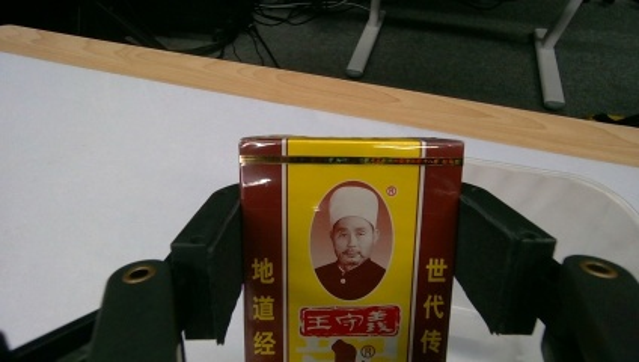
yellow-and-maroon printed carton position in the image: (350, 249)
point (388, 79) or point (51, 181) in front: Point (51, 181).
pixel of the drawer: Can't see any drawer.
